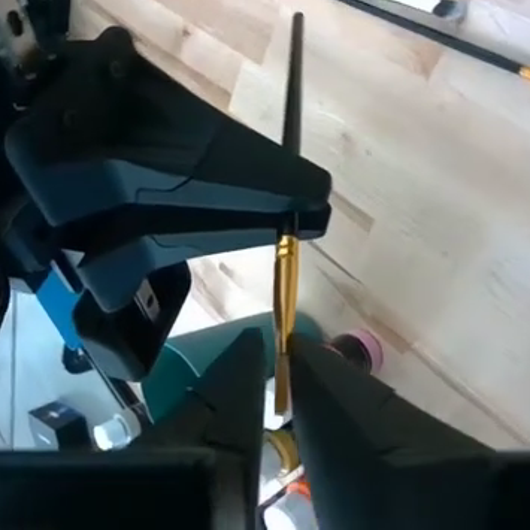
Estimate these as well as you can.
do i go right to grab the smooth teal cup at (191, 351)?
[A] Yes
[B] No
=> B
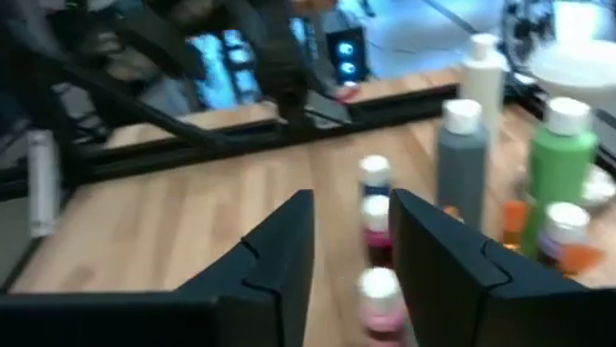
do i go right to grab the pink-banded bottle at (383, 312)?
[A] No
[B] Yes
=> B
